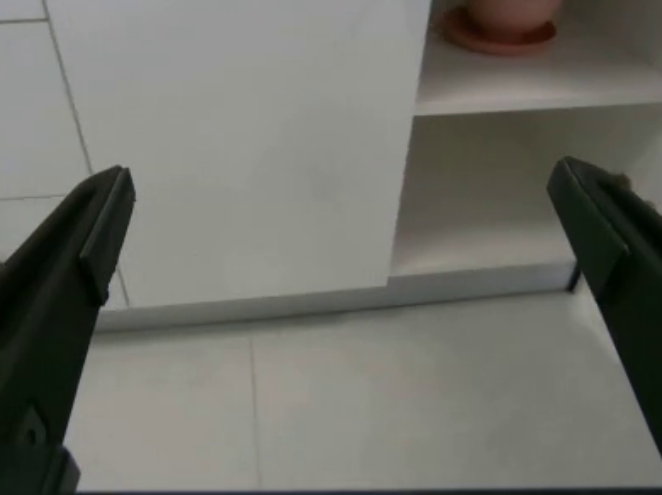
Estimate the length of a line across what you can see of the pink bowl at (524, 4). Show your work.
Physical size ~ 12.7 cm
Edges: (467, 4), (561, 4)
Size in pixels = 561 - 467 = 94 px
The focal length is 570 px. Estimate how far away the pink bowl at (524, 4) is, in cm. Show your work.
Distance = focal length * physical size / size in pixels = 570 * 12.7 / 94 = 77.0 cm
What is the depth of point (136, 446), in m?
0.77
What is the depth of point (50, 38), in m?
0.57
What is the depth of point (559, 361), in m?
0.90
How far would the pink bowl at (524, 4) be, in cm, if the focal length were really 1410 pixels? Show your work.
Distance = focal length * physical size / size in pixels = 1410 * 12.7 / 94 = 190.5 cm
